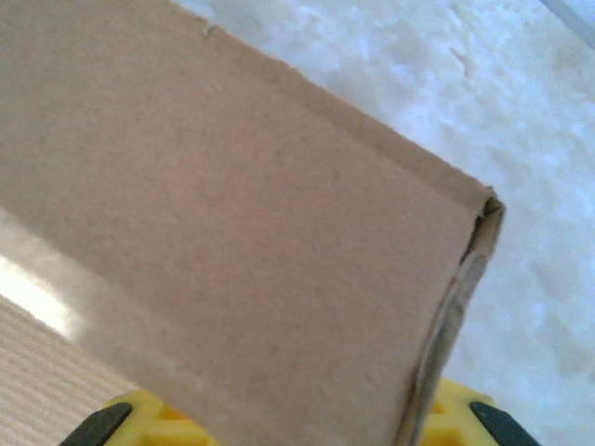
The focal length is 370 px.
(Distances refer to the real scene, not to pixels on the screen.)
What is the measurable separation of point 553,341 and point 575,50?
0.24 meters

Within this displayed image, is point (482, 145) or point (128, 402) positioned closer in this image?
point (128, 402)

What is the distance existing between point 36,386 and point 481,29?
36.9cm

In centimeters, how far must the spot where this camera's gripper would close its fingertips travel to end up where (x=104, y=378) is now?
12.3

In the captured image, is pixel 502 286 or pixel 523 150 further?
pixel 523 150

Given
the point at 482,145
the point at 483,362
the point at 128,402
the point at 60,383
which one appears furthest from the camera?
the point at 482,145

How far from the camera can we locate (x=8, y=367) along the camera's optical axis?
164 mm

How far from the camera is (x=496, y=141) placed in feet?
0.82

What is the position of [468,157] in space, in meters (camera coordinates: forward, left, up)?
(0.243, -0.114, 0.046)

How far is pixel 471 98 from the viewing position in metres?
0.26

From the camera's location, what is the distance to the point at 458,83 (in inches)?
10.36

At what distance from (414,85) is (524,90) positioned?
0.294ft

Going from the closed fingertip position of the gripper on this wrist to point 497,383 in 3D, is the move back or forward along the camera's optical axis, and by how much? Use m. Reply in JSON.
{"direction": "forward", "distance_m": 0.104}

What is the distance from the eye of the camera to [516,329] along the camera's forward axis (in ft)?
0.69

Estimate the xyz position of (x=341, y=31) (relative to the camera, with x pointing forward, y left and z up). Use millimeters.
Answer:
(262, -32, 141)

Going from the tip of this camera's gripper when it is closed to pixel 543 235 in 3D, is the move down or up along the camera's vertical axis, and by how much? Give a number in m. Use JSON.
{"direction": "up", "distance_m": 0.030}

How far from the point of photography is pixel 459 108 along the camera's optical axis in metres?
0.26

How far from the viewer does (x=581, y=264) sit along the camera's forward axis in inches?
9.04

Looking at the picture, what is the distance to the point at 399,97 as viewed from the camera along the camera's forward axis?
25.0cm

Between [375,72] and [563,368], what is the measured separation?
21.7 centimetres

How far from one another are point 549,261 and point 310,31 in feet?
0.72

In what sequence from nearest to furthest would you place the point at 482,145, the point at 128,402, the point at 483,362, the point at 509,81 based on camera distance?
1. the point at 128,402
2. the point at 483,362
3. the point at 482,145
4. the point at 509,81

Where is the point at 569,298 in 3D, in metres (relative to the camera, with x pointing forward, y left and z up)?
(0.220, -0.166, -0.044)

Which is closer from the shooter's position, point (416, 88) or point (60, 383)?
point (60, 383)

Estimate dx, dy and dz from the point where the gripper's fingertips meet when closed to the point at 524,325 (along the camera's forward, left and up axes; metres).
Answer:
(0.117, -0.131, -0.022)

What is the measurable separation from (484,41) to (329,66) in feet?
0.43

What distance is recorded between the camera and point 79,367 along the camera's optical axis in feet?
0.55
